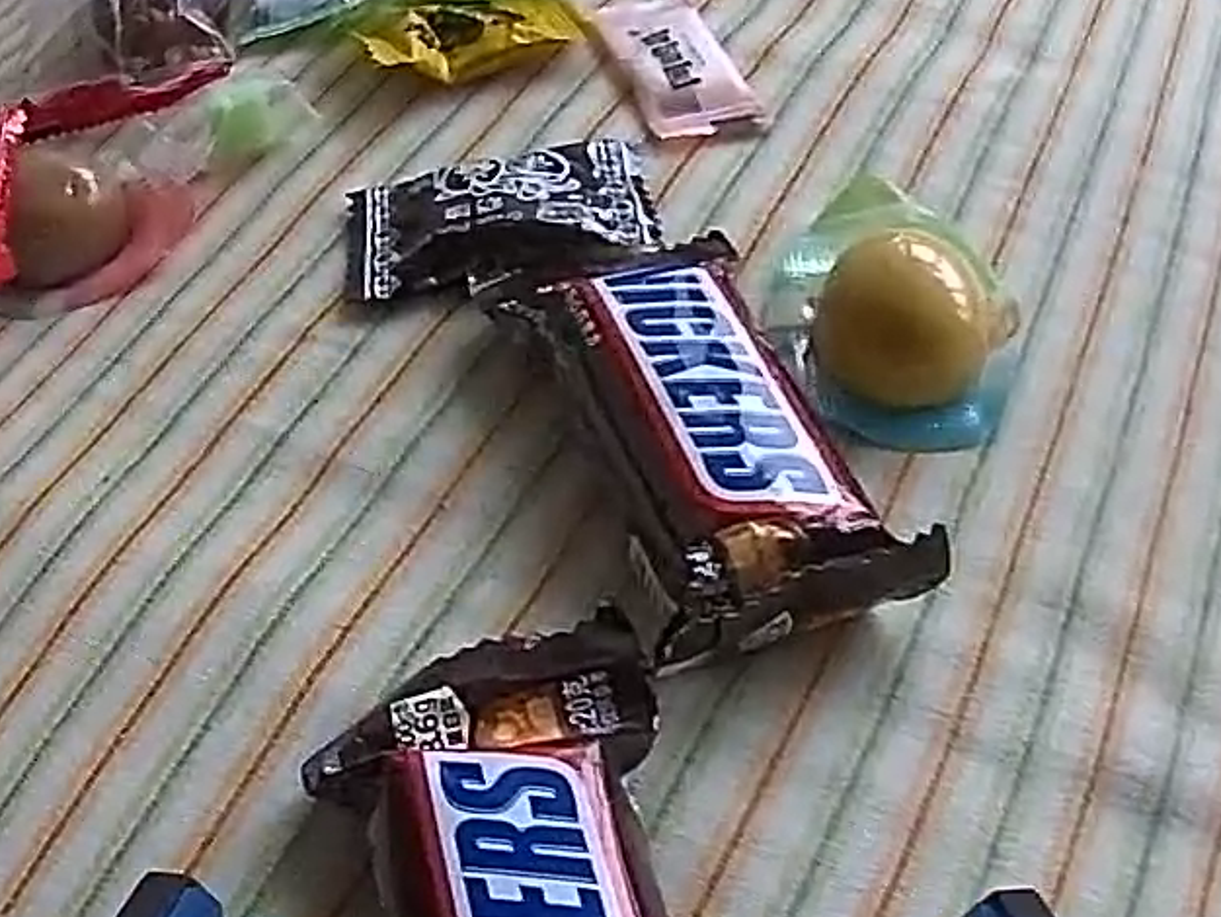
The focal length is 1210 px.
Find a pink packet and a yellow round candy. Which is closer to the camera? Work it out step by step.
Pink packet: at (660, 45), depth ≈ 21.6 cm
Yellow round candy: at (909, 326), depth ≈ 16.1 cm
Depths: 16.1 < 21.6
Closer to the camera: yellow round candy
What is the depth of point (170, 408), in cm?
17.8
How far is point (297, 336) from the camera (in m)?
0.185
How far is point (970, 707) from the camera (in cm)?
14.4
